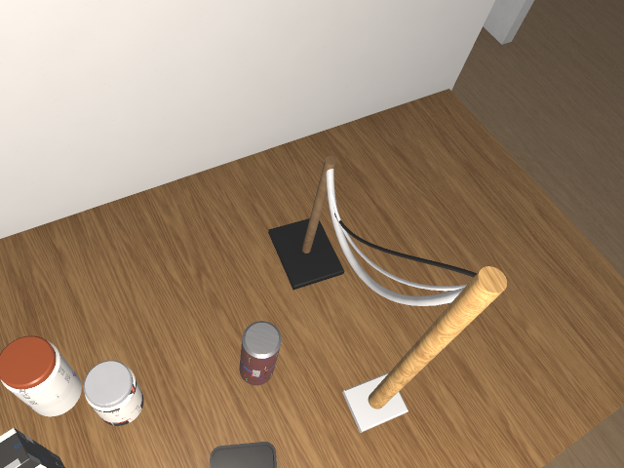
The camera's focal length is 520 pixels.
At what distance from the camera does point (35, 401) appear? 65 centimetres
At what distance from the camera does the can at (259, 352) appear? 68 centimetres
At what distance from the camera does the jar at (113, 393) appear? 65 centimetres
